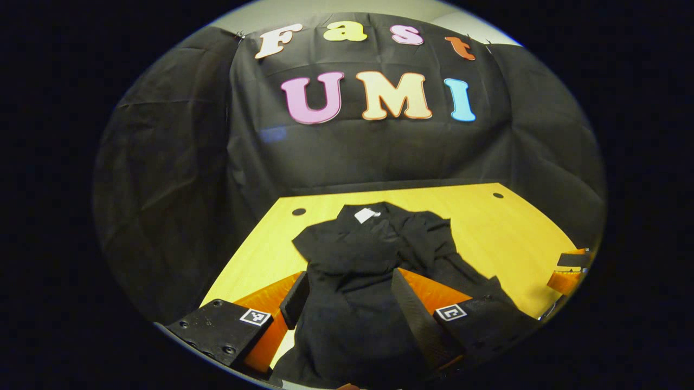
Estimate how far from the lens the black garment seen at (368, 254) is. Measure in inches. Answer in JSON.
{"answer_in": 12.7}
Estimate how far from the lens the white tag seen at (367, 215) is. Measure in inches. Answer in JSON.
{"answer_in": 20.6}
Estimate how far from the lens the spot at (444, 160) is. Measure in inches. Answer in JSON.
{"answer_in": 31.1}
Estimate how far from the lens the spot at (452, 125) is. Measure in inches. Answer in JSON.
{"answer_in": 26.9}
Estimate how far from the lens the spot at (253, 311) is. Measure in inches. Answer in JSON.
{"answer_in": 2.5}
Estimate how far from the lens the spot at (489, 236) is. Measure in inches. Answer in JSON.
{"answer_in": 13.4}
